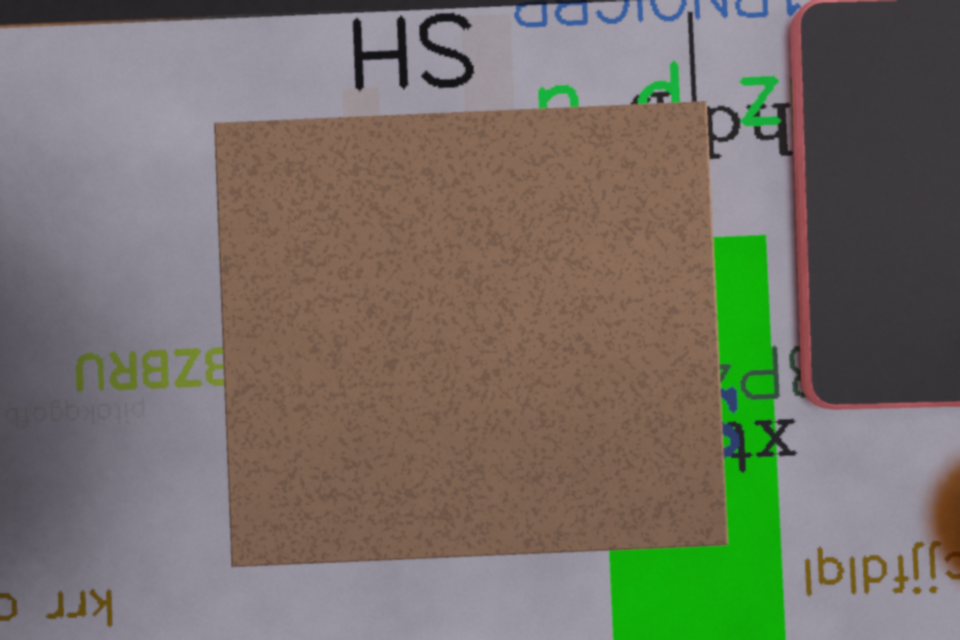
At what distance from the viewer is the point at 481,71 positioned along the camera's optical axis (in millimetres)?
426

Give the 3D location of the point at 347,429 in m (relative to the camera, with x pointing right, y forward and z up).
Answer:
(-0.044, 0.372, -0.036)

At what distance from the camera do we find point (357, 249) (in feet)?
1.23

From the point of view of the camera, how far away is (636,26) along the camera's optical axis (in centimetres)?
42.6

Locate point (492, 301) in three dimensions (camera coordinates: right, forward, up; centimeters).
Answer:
(0.4, 37.3, 0.6)

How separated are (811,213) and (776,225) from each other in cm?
1.4

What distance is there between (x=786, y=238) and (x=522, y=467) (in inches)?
5.51

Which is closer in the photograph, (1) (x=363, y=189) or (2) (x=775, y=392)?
(1) (x=363, y=189)

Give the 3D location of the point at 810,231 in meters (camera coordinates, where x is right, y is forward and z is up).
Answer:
(0.123, 0.416, 0.033)

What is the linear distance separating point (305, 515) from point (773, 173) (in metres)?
0.21

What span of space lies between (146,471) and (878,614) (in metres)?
0.28

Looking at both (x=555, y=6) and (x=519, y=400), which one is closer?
(x=519, y=400)

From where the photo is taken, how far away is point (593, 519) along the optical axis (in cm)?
37.2

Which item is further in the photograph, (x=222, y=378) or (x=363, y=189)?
(x=222, y=378)

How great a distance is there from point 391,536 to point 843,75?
0.776 ft

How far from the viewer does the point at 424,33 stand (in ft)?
1.40

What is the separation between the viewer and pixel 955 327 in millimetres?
415

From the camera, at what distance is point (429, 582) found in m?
0.42

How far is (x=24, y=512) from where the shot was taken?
42.2 centimetres

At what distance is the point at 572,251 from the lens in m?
0.37

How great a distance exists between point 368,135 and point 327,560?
0.467ft
